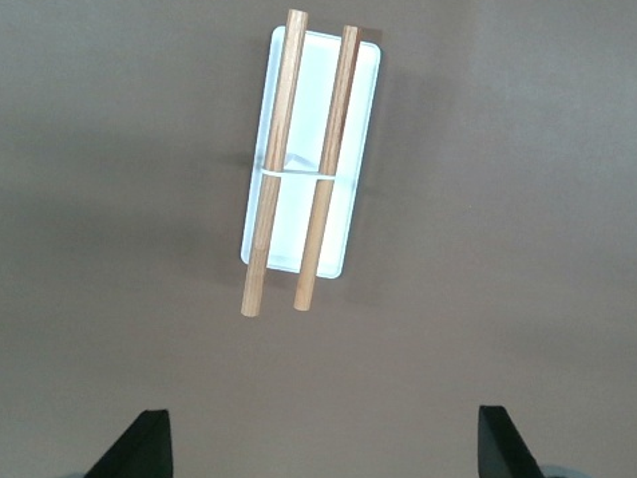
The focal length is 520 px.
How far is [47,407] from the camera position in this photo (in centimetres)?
60.5

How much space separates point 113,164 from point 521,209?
0.42 metres

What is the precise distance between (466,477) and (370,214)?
1.105 feet

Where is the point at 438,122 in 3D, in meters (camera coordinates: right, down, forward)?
(0.121, -0.117, 0.510)

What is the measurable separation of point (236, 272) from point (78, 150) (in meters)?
0.20

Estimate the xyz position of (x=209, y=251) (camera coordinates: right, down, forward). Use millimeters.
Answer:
(-113, 12, 553)

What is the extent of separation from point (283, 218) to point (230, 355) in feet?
0.55

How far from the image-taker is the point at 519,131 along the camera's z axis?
0.51m

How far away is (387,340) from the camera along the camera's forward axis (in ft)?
1.87

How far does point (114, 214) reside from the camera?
21.57 inches

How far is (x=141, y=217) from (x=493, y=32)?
39.9 cm

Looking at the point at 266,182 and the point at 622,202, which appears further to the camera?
the point at 622,202

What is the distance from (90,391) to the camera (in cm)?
59.8

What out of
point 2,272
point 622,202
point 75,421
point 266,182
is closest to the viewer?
point 266,182

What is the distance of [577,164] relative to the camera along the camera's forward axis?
512mm

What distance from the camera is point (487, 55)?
1.614 ft

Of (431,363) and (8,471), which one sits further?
(8,471)

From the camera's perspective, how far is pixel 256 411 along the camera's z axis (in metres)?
0.60

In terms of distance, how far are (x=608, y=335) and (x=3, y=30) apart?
0.70m

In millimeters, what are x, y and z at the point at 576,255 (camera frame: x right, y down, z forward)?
(276, 17, 536)

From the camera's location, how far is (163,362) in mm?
586

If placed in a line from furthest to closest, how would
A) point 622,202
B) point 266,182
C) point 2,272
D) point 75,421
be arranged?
1. point 75,421
2. point 2,272
3. point 622,202
4. point 266,182

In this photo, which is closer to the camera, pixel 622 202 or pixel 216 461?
pixel 622 202
